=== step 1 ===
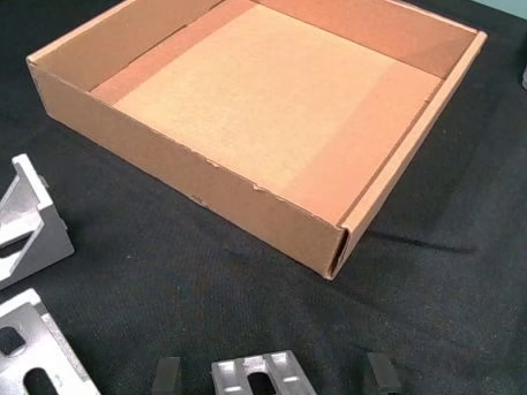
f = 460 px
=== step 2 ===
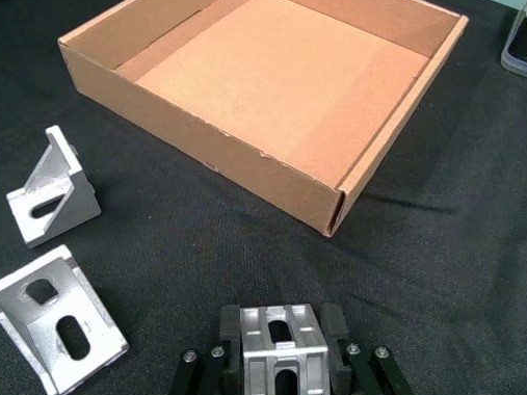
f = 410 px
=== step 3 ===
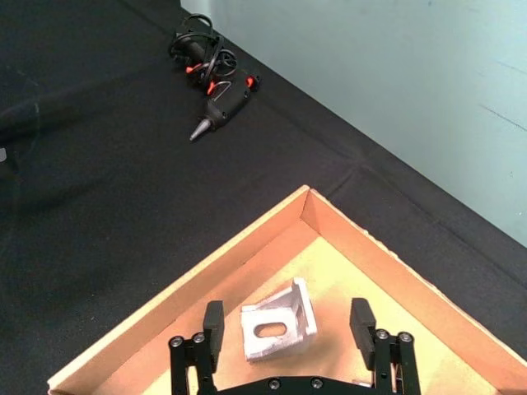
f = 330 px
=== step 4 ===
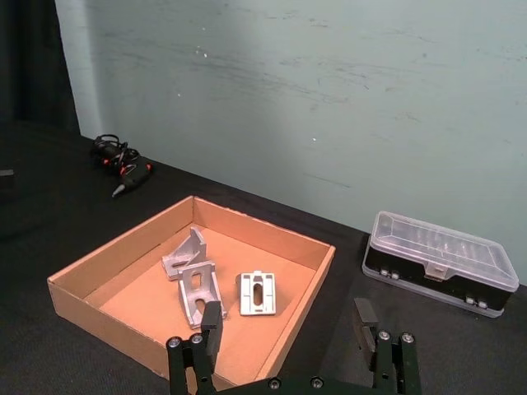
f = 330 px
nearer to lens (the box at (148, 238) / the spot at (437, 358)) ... The spot at (437, 358).
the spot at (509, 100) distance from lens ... 56.0 cm.
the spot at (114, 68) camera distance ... 96.3 cm.
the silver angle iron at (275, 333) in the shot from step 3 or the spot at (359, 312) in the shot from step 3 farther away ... The silver angle iron at (275, 333) in the shot from step 3.
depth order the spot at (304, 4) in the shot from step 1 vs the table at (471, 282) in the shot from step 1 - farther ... The spot at (304, 4) in the shot from step 1.
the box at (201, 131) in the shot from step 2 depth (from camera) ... 22.3 cm.
